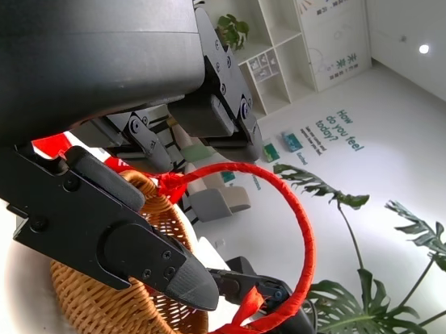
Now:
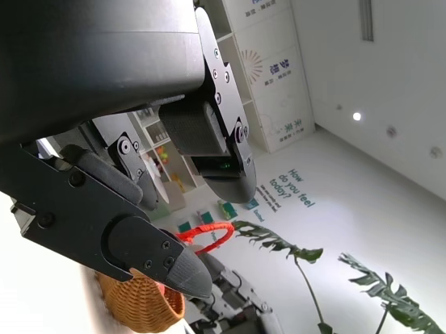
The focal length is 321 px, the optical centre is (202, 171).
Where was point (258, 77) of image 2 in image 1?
[310, 5]
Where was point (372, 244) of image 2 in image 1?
[424, 192]
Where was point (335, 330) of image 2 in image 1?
[375, 276]
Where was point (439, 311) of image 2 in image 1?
out of view
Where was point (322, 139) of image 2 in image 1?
[379, 77]
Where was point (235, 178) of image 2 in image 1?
moved
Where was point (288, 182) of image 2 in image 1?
[335, 124]
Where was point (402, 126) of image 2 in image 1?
out of view
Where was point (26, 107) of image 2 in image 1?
on the gripper
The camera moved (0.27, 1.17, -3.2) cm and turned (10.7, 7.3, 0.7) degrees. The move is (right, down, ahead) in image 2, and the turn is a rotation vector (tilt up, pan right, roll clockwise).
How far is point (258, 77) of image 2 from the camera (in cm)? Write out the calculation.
In image 1: (310, 5)
Lens distortion: small
Corrected for the turn = (310, 5) rotated by (-10.7, -7.3, -0.7) degrees = (259, 78)
Shift in x = 259 - 258 = 1 px, too small to triangulate
Estimated depth ≈ 385.9 cm
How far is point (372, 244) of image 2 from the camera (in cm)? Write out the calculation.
In image 1: (424, 192)
Lens distortion: small
Corrected for the turn = (424, 192) rotated by (-10.7, -7.3, -0.7) degrees = (374, 247)
Shift in y = 247 - 244 = 3 px, too small to triangulate
Estimated depth ≈ 282.6 cm
